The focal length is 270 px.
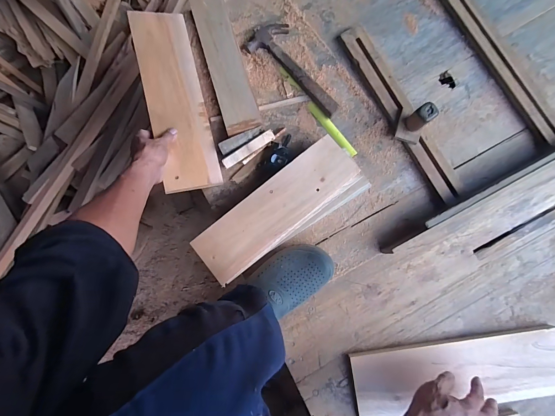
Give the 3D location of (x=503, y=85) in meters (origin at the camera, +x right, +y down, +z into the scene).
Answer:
(0.536, -0.291, 0.649)

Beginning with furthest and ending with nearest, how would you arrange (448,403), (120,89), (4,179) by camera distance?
(4,179) → (120,89) → (448,403)

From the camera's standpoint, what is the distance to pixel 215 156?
58.5cm

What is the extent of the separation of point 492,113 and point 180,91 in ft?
2.357

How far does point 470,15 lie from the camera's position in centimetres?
67.6

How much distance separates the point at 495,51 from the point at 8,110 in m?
1.933

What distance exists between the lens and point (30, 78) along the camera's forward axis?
1.441m

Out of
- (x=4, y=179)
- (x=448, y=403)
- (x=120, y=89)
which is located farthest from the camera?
(x=4, y=179)

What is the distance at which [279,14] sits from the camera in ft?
2.190

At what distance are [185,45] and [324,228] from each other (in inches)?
20.45

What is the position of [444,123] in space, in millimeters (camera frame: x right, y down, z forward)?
(385, -194, 630)

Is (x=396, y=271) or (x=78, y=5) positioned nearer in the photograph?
(x=396, y=271)

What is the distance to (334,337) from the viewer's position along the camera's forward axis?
550 millimetres

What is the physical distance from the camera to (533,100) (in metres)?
0.634

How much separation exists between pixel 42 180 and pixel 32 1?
2.953 ft

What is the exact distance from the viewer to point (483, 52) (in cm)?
65.2

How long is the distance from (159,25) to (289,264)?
0.596m

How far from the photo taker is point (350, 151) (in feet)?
1.998

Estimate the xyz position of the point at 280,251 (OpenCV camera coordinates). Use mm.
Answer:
(7, 89, 554)

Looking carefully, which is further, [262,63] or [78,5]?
[78,5]

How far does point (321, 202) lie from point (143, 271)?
0.984m

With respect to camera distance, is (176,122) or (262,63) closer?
(176,122)

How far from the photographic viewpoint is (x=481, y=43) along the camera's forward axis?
0.661 meters
